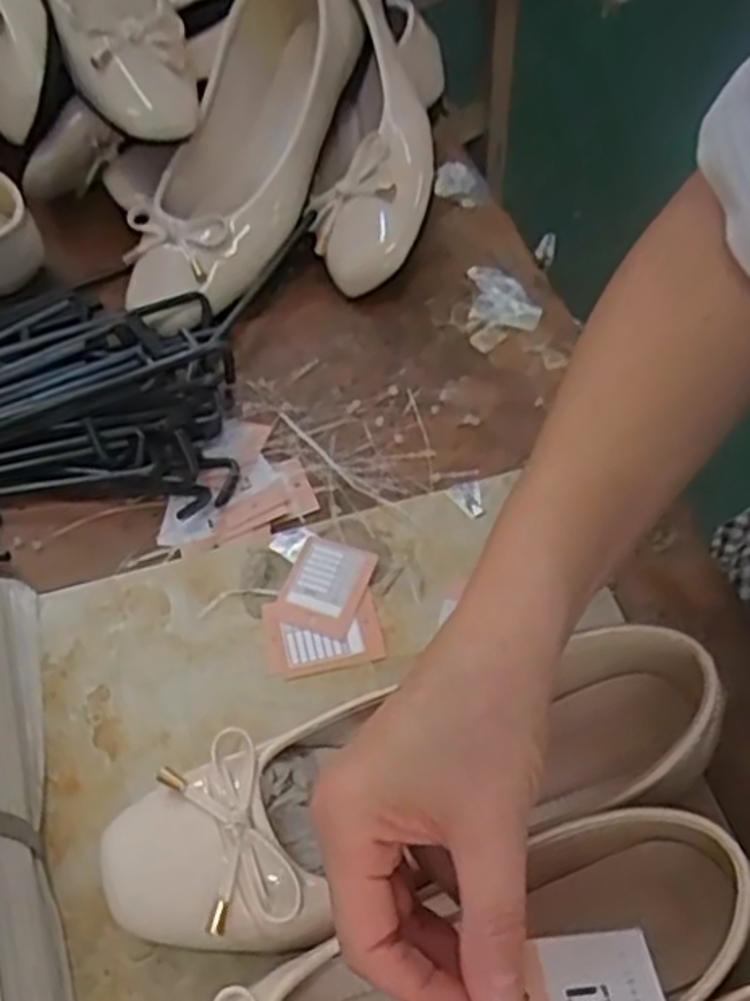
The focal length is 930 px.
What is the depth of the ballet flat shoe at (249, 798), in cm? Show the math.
Edges: (101, 884), (722, 713)
True span across the view ≈ 25.2 cm
Span in the image = √((722 − 101)² + (884 − 713)²) = 644 px
Distance from the camera = focal length × true span / span in the image = 930 × 25.2 / 644 = 36.4 cm
